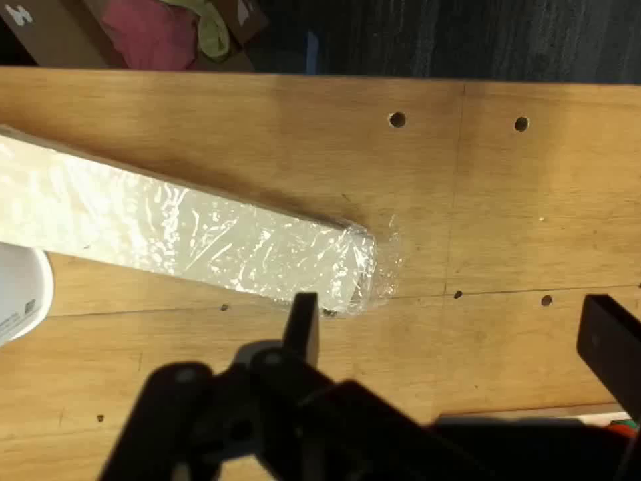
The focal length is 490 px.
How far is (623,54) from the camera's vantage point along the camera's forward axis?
127.2 centimetres

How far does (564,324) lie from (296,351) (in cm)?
29.6

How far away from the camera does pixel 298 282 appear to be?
0.987ft

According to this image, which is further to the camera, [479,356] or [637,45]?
[637,45]

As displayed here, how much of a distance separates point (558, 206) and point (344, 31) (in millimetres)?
1014

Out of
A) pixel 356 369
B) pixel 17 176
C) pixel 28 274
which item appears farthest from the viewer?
pixel 356 369

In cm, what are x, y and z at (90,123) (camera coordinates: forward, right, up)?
(27.8, -12.4, 6.4)

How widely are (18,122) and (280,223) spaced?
148mm

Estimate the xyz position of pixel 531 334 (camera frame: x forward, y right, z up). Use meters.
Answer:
(0.351, 0.156, -0.069)

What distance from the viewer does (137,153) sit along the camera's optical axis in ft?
0.936

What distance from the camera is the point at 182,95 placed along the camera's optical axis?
0.909 ft

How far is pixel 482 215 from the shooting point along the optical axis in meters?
0.315

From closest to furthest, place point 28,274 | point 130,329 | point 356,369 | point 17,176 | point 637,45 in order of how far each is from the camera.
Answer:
point 17,176 → point 28,274 → point 130,329 → point 356,369 → point 637,45

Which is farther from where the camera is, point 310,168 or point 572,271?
point 572,271

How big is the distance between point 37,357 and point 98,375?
0.038 metres

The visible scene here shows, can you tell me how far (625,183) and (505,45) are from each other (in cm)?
106.8

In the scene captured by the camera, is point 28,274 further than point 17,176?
Yes

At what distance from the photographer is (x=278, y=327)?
0.330 meters

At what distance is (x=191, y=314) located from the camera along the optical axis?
1.059 feet

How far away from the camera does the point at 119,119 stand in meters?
0.278

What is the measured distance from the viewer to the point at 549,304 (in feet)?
1.127

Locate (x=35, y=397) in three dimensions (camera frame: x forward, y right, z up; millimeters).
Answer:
(334, -185, -102)

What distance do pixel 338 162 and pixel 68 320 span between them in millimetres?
195
